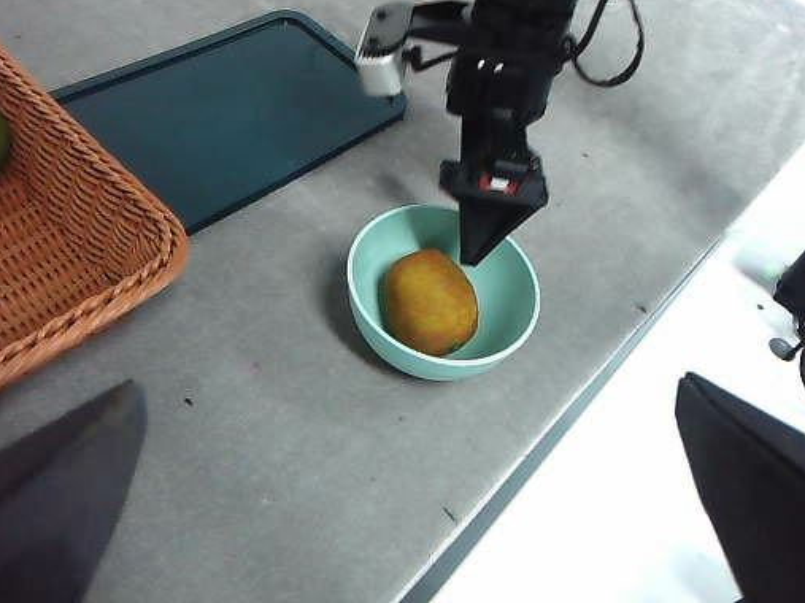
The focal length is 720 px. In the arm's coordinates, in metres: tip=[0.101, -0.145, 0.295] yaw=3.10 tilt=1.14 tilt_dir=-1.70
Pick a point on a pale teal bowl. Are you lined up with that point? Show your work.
Pale teal bowl: pixel (505, 284)
Where the gripper would land, going straight down: below the picture
Error right in the picture ≈ 0.106 m
Error up in the picture ≈ 0.235 m
Picture right, in the arm's axes = (cos(yaw), sin(yaw)) = (cos(3.10), sin(3.10)) = (-0.999, 0.042)
Picture up, in the arm's axes = (-sin(yaw), cos(yaw)) = (-0.042, -0.999)
Move = error right * picture right + error up * picture up = 0.106 * (-0.999, 0.042) + 0.235 * (-0.042, -0.999) = (-0.116, -0.230) m
Target = tip + move = (0.101, -0.145) + (-0.116, -0.230) = (-0.015, -0.375) m
Length of the move = sqrt((-0.116)^2 + (-0.230)^2) = 0.258 m
Lined up (within 0.02 m)? 0.258 >= 0.02, so no
